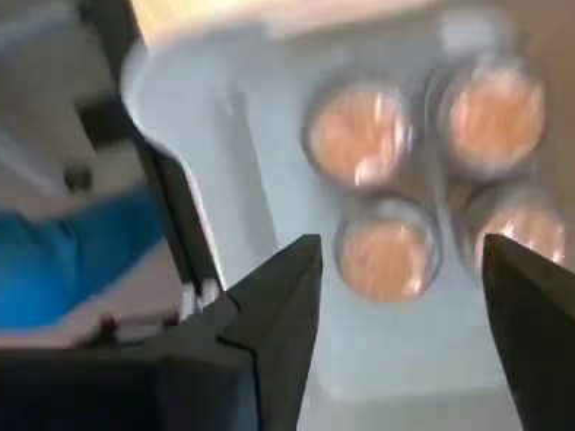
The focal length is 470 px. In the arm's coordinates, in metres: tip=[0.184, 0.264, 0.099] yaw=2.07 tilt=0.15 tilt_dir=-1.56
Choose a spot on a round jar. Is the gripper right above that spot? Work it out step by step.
Round jar: pixel (359, 121)
Where the gripper would land: (411, 143)
Error right in the image ≈ -0.016 m
Error up in the image ≈ 0.019 m
Image right, in the arm's axes = (cos(yaw), sin(yaw)) = (cos(2.07), sin(2.07)) = (-0.479, 0.878)
Image up, in the arm's axes = (-sin(yaw), cos(yaw)) = (-0.878, -0.479)
Move = error right × image right + error up × image up = -0.016 × (-0.479, 0.878) + 0.019 × (-0.878, -0.479) = (-0.009, -0.023) m
Goal = tip + move = (0.184, 0.264) + (-0.009, -0.023) = (0.175, 0.241) m
Distance to move = √((-0.009)² + (-0.023)²) = 0.025 m
Lined up (within 0.02 m)? 0.025 ≥ 0.02, so no
